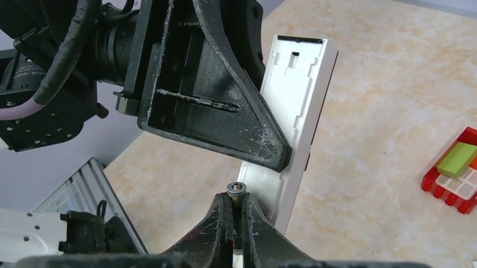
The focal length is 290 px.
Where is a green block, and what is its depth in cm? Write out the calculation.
Location: (454, 163)
Endpoints: (445, 174), (470, 145)
Size in pixels = √((470 − 445)² + (174 − 145)²) = 38 px
Real size ≈ 5.3 cm
Distance from the camera = focal length × real size / size in pixels = 290 × 5.3 / 38 = 40.4 cm
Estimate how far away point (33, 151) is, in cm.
61.9
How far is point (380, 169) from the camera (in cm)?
43.4
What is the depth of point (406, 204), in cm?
39.7
